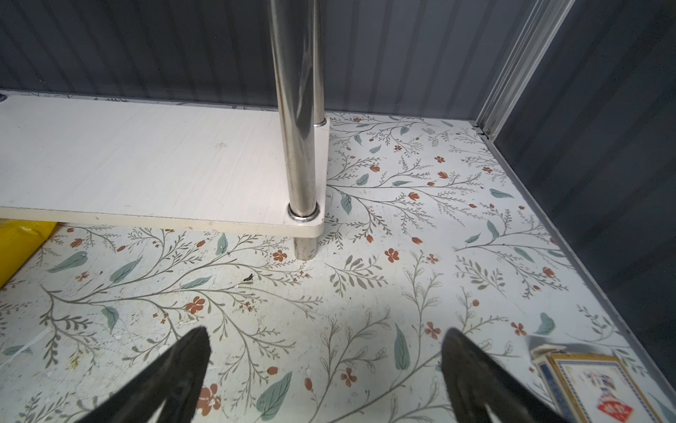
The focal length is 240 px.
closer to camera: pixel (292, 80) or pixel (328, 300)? pixel (292, 80)
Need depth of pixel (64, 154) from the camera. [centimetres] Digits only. 26.1
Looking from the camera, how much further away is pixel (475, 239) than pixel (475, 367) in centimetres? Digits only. 21.9
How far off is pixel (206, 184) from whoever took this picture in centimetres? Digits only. 24.1
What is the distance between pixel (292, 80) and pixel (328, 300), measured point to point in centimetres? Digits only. 18.5
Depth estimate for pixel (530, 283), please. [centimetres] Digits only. 25.8
